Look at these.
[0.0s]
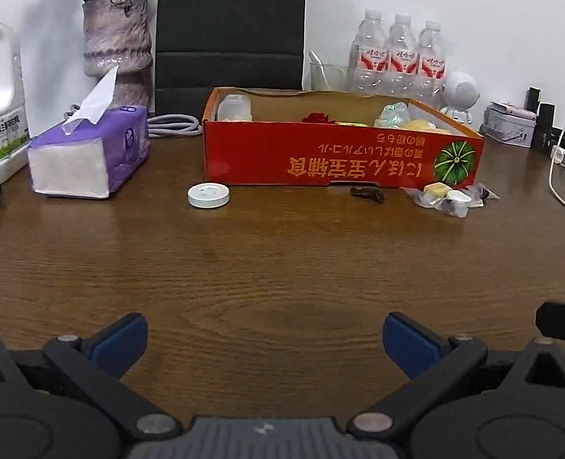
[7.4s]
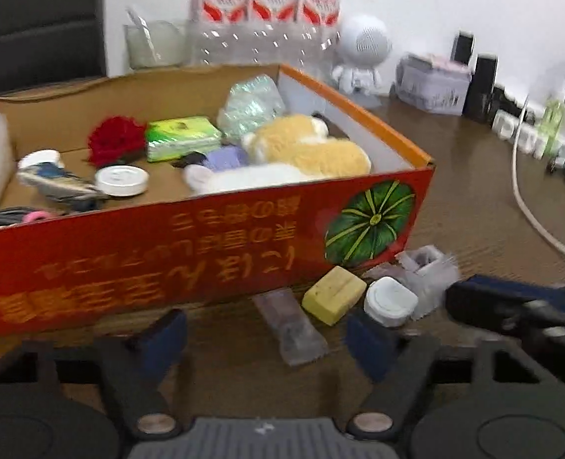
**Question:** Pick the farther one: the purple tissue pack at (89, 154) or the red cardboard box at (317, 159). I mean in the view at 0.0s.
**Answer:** The red cardboard box.

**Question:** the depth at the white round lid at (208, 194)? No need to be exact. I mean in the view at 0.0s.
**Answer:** 14 inches.

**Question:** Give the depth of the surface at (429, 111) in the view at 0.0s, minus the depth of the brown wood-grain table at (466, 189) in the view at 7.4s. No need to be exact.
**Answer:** 7 inches.

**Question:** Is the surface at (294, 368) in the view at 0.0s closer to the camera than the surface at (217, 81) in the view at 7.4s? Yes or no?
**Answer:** Yes.

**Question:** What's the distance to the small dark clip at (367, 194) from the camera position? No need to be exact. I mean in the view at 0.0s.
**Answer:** 15 inches.

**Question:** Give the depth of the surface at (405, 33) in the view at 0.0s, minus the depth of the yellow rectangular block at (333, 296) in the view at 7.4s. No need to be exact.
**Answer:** 17 inches.

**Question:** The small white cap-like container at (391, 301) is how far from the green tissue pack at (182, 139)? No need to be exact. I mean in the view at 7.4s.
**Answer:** 8 inches.

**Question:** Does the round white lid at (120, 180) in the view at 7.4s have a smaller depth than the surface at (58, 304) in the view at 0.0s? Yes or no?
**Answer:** No.

